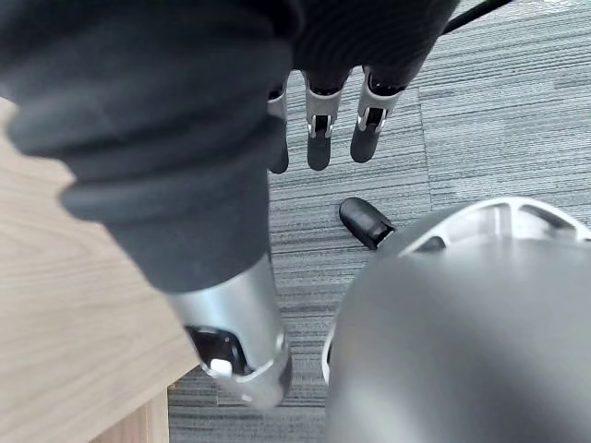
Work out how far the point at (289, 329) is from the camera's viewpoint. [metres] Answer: about 0.588m
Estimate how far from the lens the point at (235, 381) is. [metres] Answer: about 0.086m
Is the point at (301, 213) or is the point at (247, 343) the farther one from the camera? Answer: the point at (301, 213)
